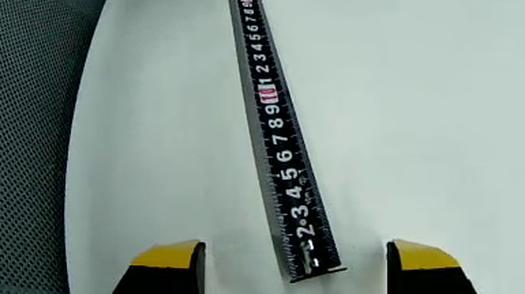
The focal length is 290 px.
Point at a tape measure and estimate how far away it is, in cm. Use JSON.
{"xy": [289, 187], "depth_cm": 14.2}
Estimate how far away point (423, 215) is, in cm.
13.8
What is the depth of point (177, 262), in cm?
8.8
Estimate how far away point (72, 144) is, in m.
0.167
